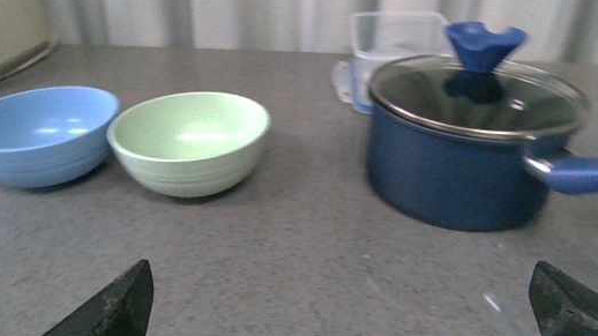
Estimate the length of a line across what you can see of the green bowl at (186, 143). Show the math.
Physical span ~ 12.0 cm
Edge pixels: (110, 144), (262, 144)
Span in pixels = 262 - 110 = 152 px
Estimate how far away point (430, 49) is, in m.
0.721
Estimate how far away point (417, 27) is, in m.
0.712
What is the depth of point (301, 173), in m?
0.431
